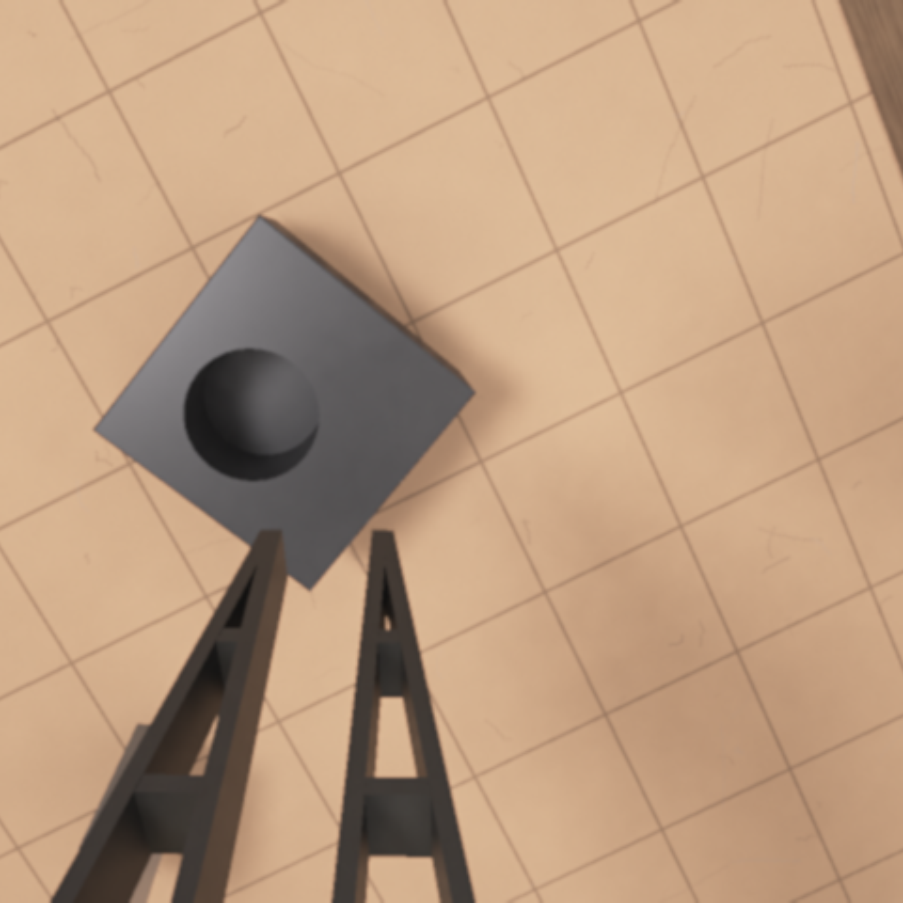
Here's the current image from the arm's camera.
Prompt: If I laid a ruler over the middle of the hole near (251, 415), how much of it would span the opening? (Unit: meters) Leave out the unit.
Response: 0.034

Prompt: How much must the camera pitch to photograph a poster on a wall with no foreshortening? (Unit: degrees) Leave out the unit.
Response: 77

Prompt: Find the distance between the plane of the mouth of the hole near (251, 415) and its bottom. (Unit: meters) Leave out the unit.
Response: 0.033

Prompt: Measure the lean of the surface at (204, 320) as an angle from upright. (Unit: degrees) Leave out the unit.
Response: 90

